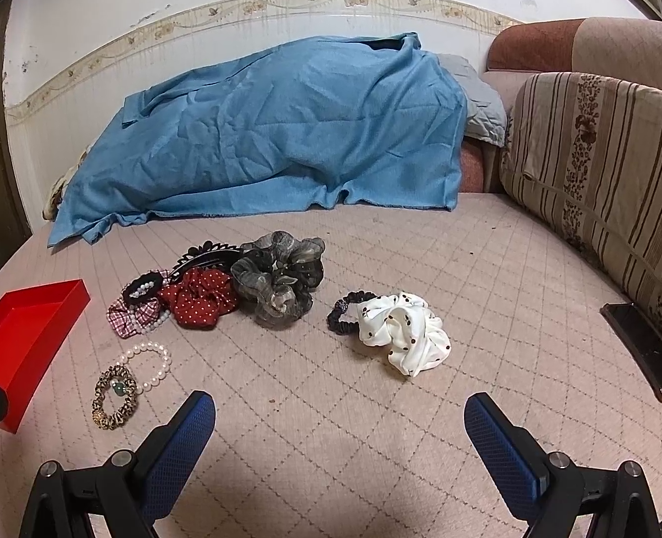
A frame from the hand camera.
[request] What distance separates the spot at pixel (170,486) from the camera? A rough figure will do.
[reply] About 6 centimeters.
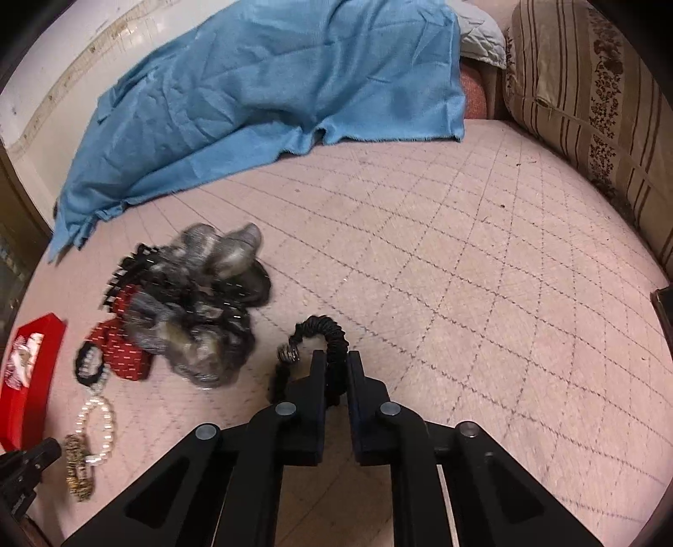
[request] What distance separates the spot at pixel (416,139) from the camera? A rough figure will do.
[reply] About 30 centimeters.
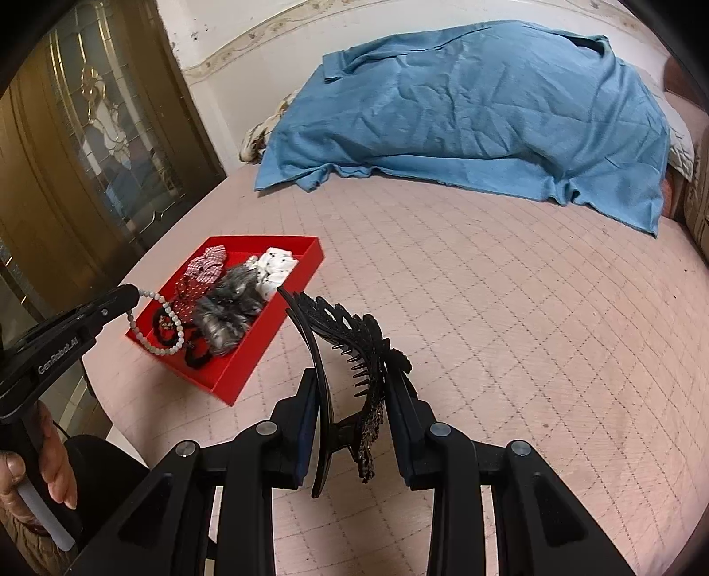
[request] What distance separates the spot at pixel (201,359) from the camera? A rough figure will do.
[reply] About 28 centimeters.
